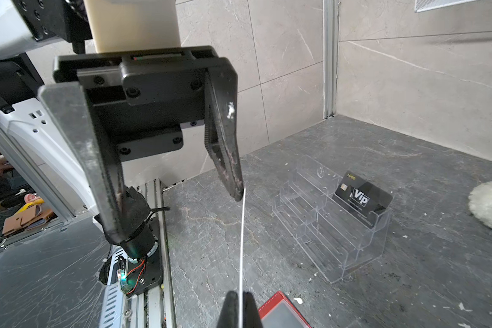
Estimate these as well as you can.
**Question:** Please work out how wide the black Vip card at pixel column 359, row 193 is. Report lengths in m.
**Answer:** 0.054 metres

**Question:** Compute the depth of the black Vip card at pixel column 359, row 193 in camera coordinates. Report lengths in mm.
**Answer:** 345 millimetres

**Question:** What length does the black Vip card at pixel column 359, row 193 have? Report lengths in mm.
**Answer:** 78 millimetres

